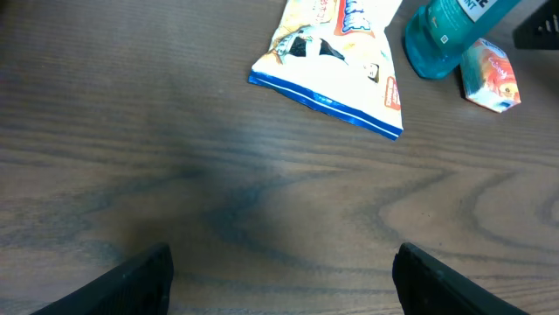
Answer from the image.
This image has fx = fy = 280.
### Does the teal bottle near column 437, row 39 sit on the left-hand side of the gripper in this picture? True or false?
false

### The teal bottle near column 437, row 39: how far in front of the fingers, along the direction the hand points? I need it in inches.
approximately 8.9 in

